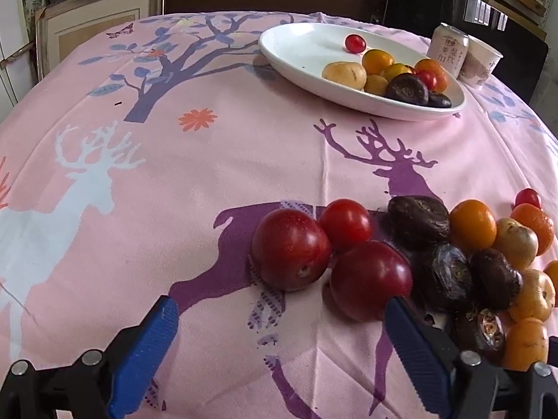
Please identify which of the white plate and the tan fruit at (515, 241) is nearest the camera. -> Looks like the tan fruit.
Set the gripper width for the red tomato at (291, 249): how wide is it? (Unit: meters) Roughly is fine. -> Around 0.04 m across.
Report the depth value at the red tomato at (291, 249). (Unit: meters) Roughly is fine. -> It's about 0.13 m away.
